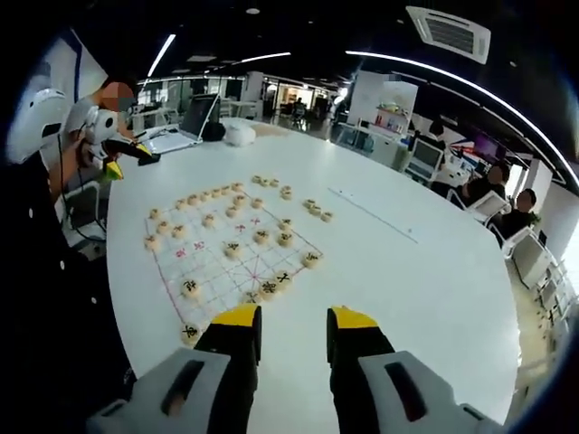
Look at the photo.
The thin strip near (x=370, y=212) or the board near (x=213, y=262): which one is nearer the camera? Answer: board
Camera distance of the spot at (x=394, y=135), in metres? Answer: 3.160
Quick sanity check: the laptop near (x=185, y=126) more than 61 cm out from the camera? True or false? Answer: True
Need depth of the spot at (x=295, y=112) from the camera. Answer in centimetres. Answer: 558.0
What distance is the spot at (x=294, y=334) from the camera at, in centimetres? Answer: 20.4
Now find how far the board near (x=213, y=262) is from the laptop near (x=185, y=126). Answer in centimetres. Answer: 93.5
